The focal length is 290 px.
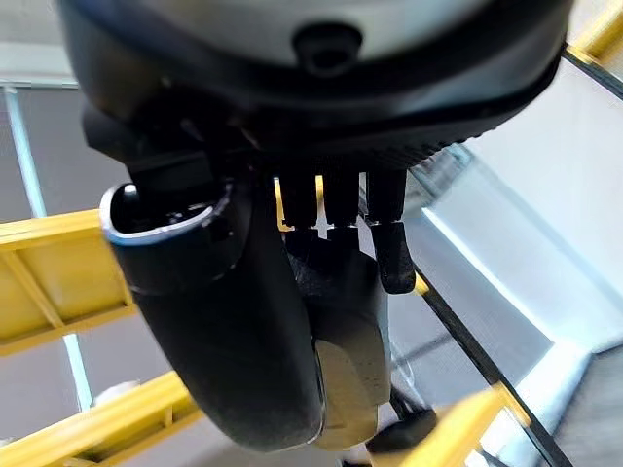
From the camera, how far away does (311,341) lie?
0.306 ft

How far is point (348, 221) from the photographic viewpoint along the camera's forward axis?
14.6 centimetres

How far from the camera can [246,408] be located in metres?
0.077

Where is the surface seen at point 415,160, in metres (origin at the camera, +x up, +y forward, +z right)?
(0.024, 0.087, 0.031)

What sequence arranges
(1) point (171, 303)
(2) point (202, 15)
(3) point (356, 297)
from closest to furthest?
(2) point (202, 15) → (1) point (171, 303) → (3) point (356, 297)

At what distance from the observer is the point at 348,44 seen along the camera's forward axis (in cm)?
4.4

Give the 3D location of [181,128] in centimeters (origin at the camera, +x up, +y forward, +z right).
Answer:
(2.1, 5.5, -2.4)

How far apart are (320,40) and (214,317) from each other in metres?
0.055

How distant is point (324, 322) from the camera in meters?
0.097

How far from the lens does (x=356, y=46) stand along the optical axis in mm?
45

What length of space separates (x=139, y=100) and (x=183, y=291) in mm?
36

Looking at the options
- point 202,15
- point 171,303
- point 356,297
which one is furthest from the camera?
point 356,297

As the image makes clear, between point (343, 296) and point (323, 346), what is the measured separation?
18 mm

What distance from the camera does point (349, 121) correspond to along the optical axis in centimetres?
5.5

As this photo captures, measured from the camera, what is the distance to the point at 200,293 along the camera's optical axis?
61mm

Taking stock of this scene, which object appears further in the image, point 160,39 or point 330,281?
point 330,281

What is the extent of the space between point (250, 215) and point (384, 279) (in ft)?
0.264

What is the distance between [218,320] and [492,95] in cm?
6.9

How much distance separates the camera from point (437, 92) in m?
0.051

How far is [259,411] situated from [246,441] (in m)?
0.013

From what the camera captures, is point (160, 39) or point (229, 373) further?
point (229, 373)

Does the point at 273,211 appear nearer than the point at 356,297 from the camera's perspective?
Yes

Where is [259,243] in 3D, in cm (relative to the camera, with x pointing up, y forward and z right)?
(-0.1, 6.4, -1.1)
